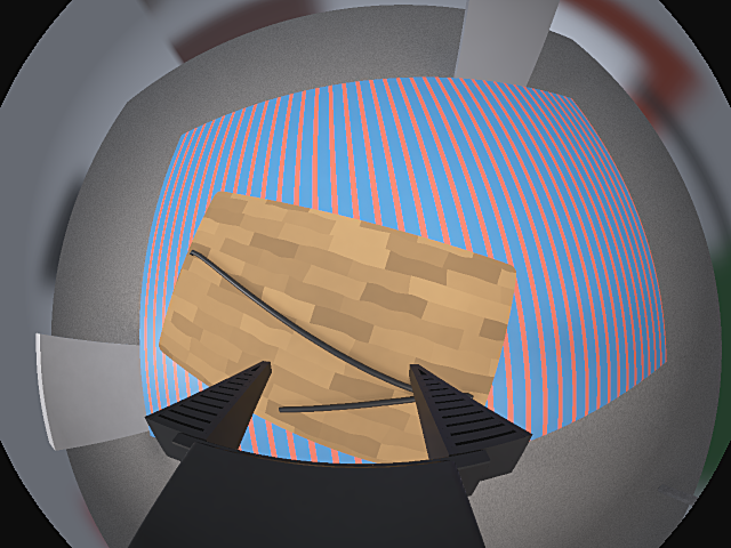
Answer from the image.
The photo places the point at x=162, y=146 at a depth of 1690 mm.
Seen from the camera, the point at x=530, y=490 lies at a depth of 794 mm.
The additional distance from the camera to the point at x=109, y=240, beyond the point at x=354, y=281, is 1229 mm.
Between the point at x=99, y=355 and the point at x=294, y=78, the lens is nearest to the point at x=99, y=355.
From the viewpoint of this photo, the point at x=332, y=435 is 216 mm away.
